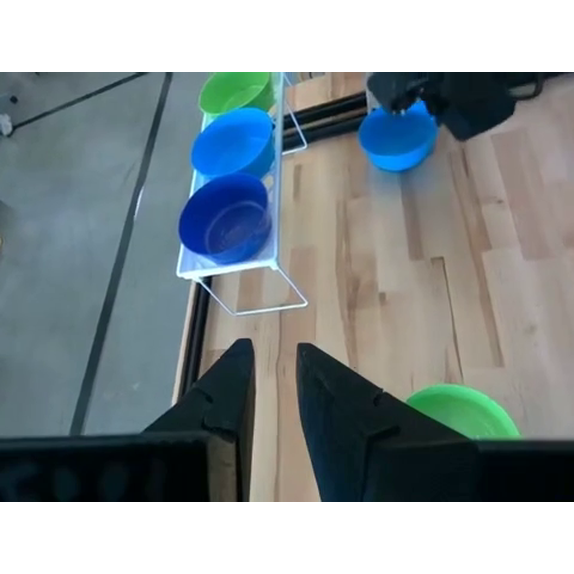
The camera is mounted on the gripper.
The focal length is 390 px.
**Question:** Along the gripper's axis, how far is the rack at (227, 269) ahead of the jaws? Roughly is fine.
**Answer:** 0.35 m

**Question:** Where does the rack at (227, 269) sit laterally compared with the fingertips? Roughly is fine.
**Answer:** 0.03 m to the left

